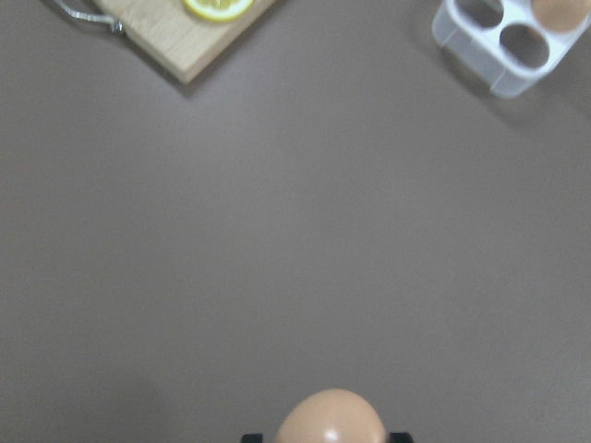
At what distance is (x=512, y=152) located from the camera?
0.35 meters

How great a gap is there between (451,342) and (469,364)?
0.064 feet

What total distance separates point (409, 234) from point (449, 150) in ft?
0.26

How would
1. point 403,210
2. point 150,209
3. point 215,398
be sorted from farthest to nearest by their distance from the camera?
point 403,210
point 150,209
point 215,398

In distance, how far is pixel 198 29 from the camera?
324mm

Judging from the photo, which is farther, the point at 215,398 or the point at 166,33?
the point at 166,33

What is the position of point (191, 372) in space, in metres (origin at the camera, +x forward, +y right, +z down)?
(0.283, -0.068, 0.098)

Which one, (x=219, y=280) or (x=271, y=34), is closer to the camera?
(x=219, y=280)

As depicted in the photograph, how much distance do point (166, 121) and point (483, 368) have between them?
293 millimetres

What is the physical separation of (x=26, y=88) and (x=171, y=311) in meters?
0.20

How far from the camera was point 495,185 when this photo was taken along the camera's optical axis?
1.110ft

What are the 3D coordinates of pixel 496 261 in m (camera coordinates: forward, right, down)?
(0.325, 0.152, 0.029)

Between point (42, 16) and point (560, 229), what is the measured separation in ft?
1.42

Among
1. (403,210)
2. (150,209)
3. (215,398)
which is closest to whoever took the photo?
(215,398)

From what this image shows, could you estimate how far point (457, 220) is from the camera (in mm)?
329

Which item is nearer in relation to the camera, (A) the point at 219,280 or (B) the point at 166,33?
(A) the point at 219,280

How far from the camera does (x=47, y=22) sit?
324 millimetres

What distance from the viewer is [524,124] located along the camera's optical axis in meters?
0.35

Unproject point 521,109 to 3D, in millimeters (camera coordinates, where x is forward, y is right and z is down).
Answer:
(355, 187, -95)

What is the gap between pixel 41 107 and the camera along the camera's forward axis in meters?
0.31

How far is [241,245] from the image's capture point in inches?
12.00

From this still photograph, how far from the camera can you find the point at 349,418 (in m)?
0.15

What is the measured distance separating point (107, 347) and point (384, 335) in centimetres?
18.7
